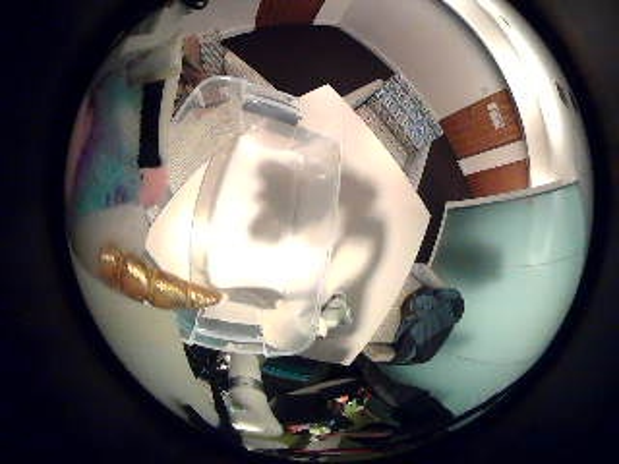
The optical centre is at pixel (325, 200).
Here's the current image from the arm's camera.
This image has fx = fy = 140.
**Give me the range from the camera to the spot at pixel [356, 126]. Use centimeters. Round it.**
About 54 centimeters.

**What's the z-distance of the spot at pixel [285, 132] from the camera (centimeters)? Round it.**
That's 31 centimeters.

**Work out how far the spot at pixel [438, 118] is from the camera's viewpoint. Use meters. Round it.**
Looks like 2.79 meters.

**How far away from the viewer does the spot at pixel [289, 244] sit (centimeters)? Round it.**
Depth: 35 centimeters.

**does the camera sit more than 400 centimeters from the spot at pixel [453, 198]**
Nope.

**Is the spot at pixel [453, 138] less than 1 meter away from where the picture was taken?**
Nope.

